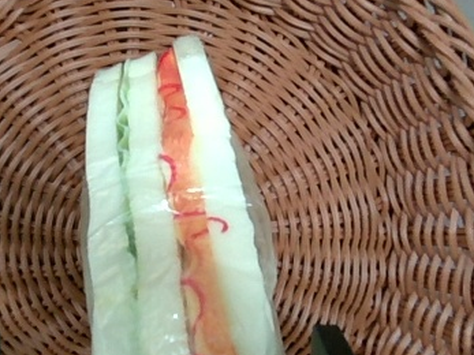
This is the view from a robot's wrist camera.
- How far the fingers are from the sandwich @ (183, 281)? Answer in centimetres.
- 3 centimetres
